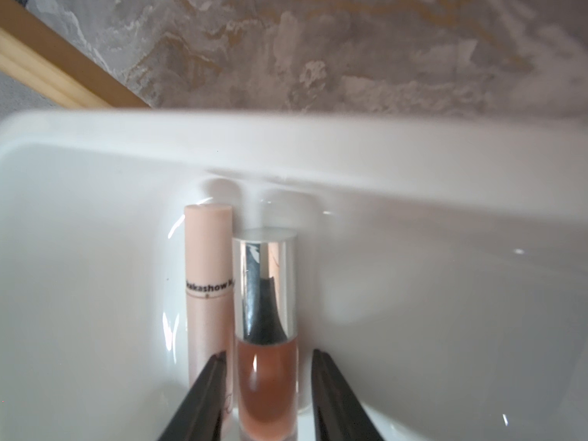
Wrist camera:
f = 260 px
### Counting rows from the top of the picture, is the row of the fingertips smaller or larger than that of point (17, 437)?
The row number is smaller for the fingertips.

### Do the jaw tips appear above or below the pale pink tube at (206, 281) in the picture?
In the picture, the jaw tips are below the pale pink tube at (206, 281).

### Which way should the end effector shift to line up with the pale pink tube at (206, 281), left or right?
For the pale pink tube at (206, 281), it's left.

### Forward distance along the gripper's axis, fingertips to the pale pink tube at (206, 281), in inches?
That'd be 0.5 in.

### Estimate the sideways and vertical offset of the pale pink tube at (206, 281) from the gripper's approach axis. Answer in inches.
It's 1.1 in to the left and 1.1 in up.

